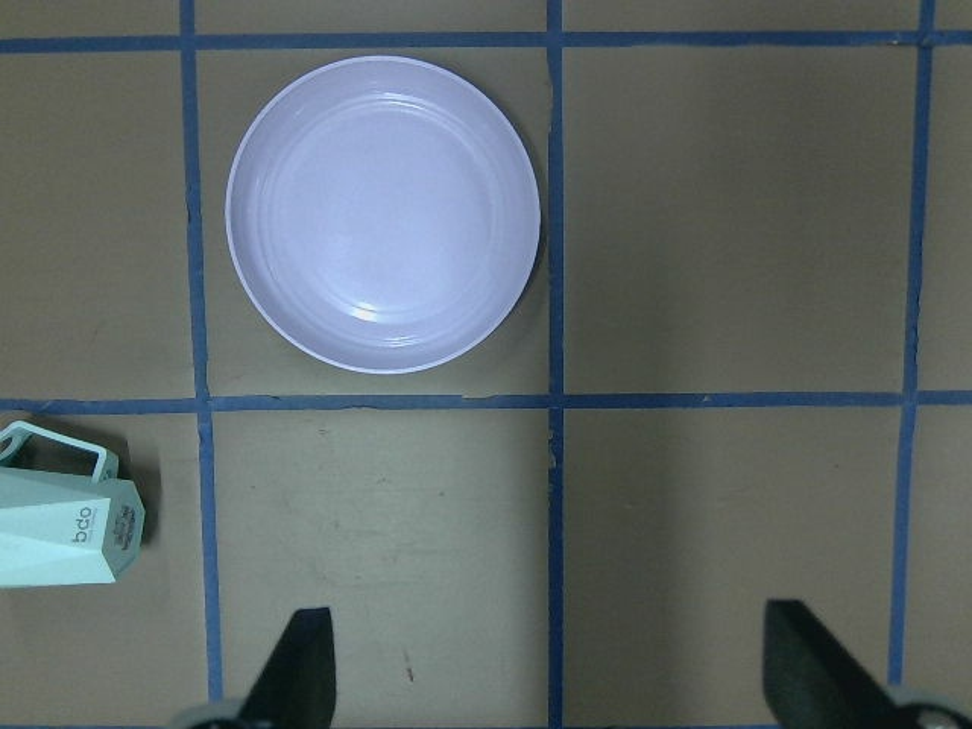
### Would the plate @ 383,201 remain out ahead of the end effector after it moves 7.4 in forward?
yep

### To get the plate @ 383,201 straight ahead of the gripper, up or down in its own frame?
up

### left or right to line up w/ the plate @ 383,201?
left

